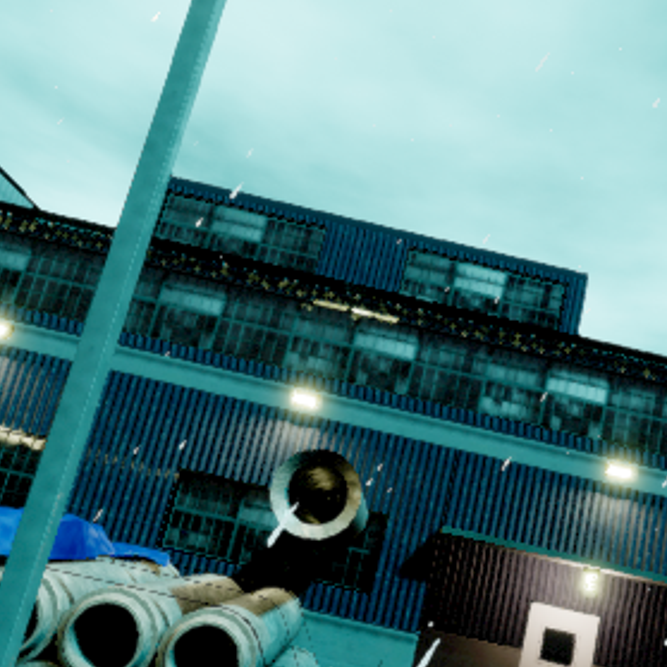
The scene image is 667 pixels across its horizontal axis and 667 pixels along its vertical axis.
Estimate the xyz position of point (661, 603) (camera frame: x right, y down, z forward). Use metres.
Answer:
(6.98, 5.78, 15.05)

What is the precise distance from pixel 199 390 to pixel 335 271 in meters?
5.23

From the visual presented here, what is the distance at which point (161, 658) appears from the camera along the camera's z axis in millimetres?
8272

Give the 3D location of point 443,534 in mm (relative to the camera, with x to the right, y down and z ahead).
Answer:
(2160, 3912, 14240)

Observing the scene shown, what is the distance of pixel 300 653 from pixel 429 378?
220 inches

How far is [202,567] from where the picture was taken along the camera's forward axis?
14.0 metres

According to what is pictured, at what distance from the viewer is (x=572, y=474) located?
14.0 metres

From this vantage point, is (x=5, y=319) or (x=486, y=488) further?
(x=5, y=319)

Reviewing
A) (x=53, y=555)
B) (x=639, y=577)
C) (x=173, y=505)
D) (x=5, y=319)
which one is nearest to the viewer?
(x=53, y=555)

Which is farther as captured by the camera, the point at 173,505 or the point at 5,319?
the point at 5,319

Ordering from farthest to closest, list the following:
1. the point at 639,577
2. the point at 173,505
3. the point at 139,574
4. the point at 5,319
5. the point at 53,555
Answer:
the point at 5,319
the point at 173,505
the point at 639,577
the point at 139,574
the point at 53,555

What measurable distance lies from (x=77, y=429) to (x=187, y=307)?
10.4m

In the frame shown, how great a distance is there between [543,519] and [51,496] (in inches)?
423

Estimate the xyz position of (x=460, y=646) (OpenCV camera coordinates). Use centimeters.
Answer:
(266, 654, 1511)

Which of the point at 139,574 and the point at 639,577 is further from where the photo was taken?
the point at 639,577

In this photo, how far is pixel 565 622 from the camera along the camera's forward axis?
49.6 feet

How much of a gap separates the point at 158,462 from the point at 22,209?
5681 millimetres

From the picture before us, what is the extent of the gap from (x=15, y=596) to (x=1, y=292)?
11967mm

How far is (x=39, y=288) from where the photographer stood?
1586 cm

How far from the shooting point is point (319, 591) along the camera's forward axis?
13723 millimetres

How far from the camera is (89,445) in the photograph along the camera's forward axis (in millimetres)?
14764

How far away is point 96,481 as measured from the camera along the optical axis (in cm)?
1457

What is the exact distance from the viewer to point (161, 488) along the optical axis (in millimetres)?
14446
